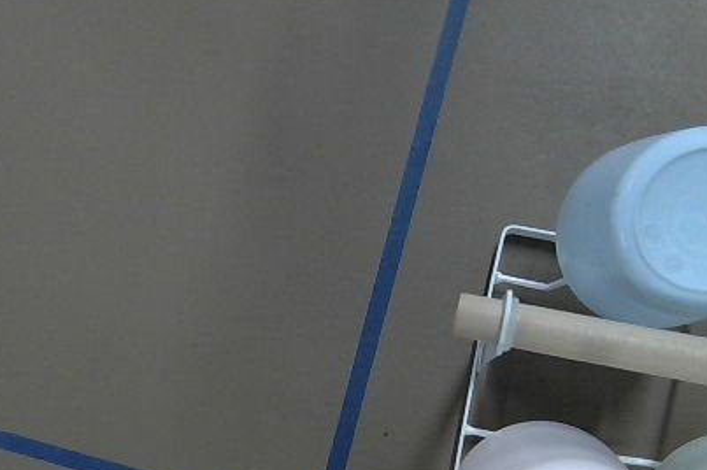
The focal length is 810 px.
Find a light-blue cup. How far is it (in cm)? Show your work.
Location: (685, 221)
Endpoints: (658, 135), (703, 317)
Span in pixels = √((703 - 658)² + (317 - 135)²) = 187 px
Physical span ≈ 5.8 cm
Depth = focal length × physical span / span in pixels = 810 × 5.8 / 187 = 25.1 cm
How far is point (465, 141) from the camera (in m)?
0.42
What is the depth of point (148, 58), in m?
0.45
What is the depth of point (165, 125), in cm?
44.8
